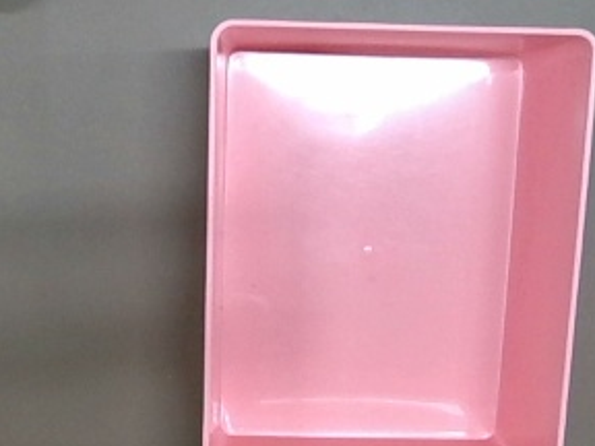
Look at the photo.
Distance of pixel column 275, row 32 from the lens in centimetres? No need to be exact. Digits only. 52
Distance of the bin at pixel column 395, row 42 from the lens in centimetres? No need to be exact. Digits only. 55
Distance of pixel column 405, row 124 from the lens in centimetres? No need to be exact. Digits only. 60
Distance of pixel column 585, row 93 from the lens in centimetres? No need to be exact. Digits only. 52
